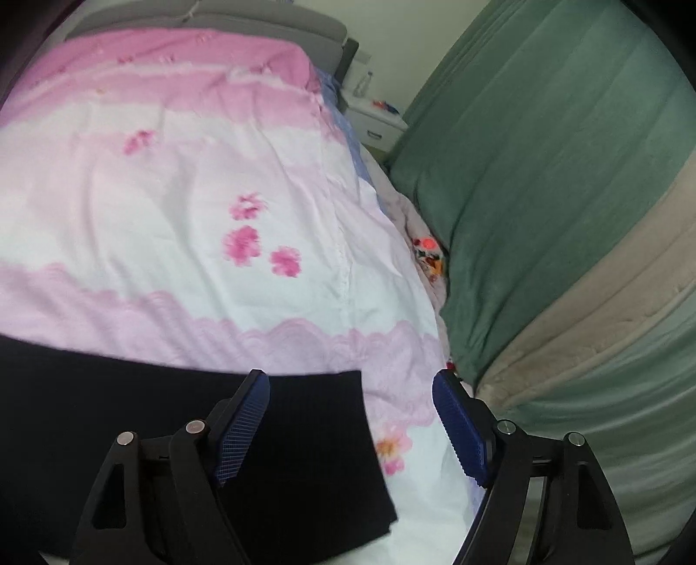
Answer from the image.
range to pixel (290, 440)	0.21 metres
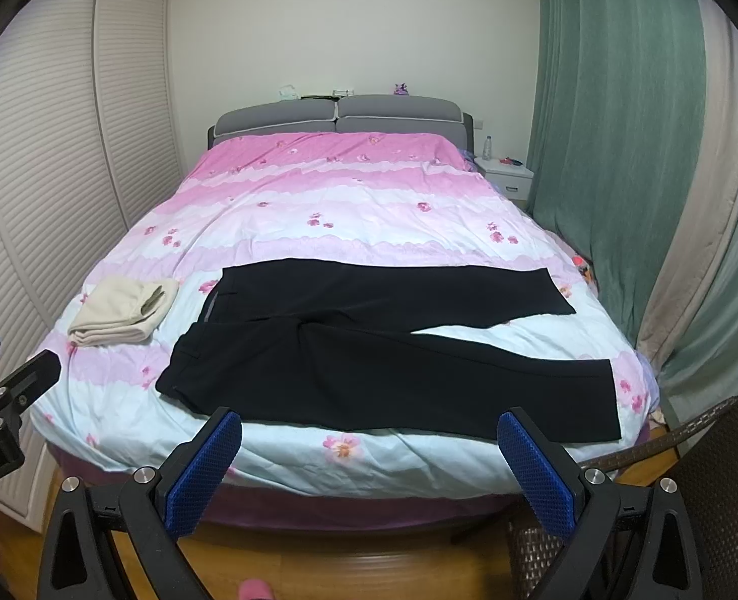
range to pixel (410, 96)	1.83 metres
